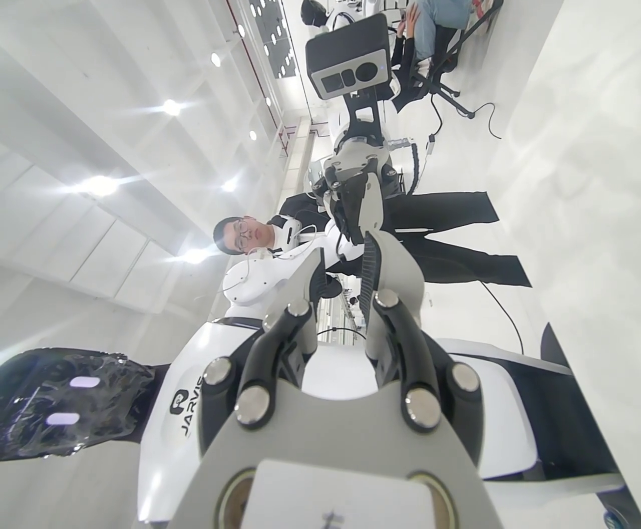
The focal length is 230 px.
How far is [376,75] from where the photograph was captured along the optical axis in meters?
0.202

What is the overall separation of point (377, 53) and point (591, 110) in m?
0.259

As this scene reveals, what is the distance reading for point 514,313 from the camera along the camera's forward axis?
1526mm

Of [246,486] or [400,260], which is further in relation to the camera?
[400,260]

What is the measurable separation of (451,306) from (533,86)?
8.235 feet

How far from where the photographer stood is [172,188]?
3.689m

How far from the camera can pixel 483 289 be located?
6.194 ft

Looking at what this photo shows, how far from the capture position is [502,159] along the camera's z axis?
0.421 m

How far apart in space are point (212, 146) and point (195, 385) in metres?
5.024

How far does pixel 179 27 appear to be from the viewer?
3712 mm

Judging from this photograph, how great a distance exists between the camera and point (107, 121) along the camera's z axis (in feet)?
9.768

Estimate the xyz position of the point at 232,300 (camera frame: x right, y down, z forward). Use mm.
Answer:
(-239, 117, 493)

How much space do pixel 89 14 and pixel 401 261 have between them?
5.065 m

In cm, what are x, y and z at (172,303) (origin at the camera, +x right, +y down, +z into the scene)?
(-278.5, 92.8, 369.6)

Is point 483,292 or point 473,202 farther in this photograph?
point 483,292

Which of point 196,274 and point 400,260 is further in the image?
point 196,274

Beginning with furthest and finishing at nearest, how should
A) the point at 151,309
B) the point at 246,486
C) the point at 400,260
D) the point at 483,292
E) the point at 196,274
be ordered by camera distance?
the point at 196,274 > the point at 151,309 > the point at 483,292 > the point at 400,260 > the point at 246,486

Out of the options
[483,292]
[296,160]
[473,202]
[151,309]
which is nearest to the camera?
[473,202]

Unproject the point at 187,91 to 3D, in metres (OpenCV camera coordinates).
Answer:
(-2.609, -2.662, 3.825)

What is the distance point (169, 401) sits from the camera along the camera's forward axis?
1.114 ft

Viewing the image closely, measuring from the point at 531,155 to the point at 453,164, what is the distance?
245.7 centimetres

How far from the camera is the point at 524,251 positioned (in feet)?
1.210

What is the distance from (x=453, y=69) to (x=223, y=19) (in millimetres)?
5034
